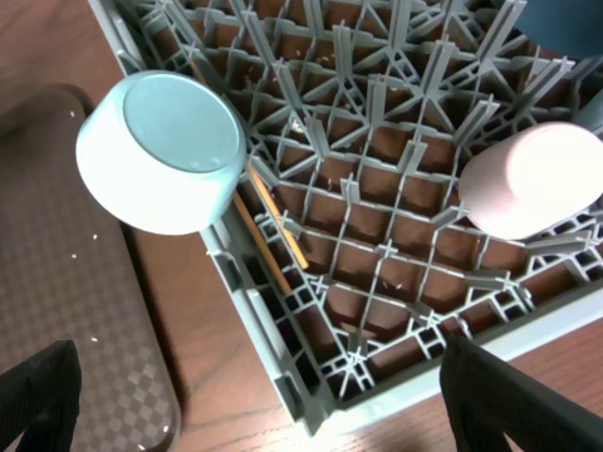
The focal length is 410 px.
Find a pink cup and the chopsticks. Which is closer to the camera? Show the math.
Pink cup: pixel (530, 176), depth ≈ 24.6 cm
Chopsticks: pixel (288, 236), depth ≈ 36.0 cm
Compare the depths: 24.6 < 36.0
Closer: pink cup
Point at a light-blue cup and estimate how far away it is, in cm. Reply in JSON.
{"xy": [161, 150], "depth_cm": 24.9}
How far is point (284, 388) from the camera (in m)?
0.275
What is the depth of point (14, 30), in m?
0.492
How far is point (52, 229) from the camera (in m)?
0.445
